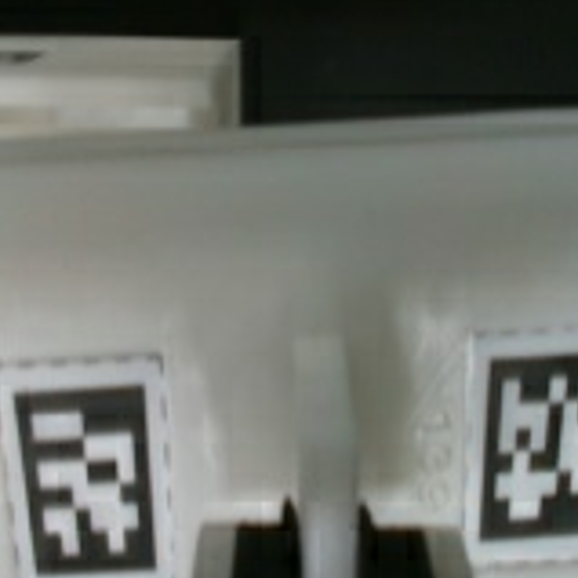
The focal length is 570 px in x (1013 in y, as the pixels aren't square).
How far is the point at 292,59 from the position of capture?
0.185 metres

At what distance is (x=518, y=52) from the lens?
0.597 feet

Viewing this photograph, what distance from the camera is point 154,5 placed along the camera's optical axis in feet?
0.605

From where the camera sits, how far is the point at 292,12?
183 millimetres

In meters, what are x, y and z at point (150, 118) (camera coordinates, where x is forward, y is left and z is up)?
(0.144, 0.035, 0.024)

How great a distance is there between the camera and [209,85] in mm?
143

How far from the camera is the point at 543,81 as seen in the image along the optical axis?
183mm

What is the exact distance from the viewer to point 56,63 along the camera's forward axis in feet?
0.517

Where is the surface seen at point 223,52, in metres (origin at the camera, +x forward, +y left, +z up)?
(0.179, 0.020, 0.042)

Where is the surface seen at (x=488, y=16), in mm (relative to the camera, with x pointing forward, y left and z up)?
(181, -63, 49)

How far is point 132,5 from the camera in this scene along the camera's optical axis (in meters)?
0.185

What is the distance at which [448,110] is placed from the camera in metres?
0.188
